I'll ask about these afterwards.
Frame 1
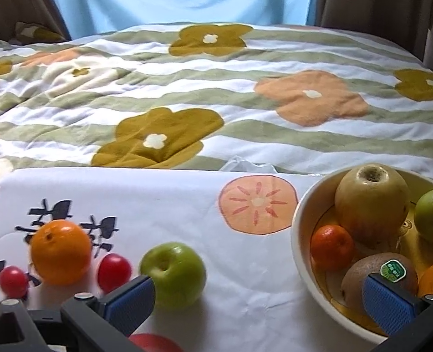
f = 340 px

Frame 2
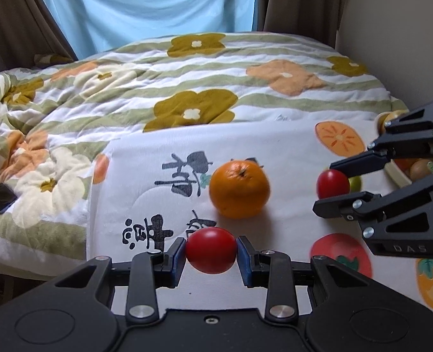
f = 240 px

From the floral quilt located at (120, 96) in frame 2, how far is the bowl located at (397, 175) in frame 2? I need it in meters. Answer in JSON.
{"answer_m": 0.829}
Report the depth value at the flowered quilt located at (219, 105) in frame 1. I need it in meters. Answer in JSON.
{"answer_m": 0.815}
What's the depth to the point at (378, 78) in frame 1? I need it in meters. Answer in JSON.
{"answer_m": 0.912}
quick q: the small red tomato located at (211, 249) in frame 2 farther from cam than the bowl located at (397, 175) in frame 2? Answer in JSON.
{"answer": false}
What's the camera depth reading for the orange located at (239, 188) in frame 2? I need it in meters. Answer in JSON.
{"answer_m": 0.217}
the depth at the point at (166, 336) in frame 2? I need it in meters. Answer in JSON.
{"answer_m": 0.050}
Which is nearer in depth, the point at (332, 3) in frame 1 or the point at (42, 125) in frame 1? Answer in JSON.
{"answer": "point at (42, 125) in frame 1"}
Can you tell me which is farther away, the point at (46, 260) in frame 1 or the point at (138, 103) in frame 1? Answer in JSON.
{"answer": "point at (138, 103) in frame 1"}
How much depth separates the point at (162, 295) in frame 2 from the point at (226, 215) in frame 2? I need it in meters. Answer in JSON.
{"answer_m": 0.035}
